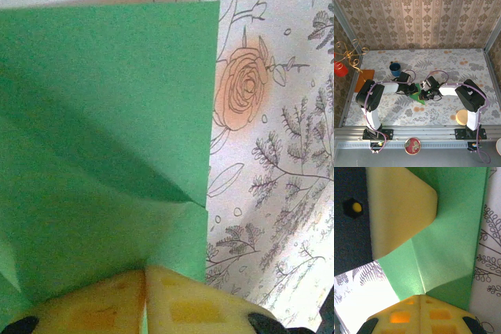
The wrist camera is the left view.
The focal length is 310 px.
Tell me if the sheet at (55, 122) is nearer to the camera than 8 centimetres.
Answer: Yes
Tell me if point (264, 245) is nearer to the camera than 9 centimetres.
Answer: No
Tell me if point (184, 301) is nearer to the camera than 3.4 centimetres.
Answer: No
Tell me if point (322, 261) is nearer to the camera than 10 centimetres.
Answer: No
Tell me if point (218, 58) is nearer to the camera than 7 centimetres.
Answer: No
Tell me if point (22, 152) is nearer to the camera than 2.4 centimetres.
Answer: No
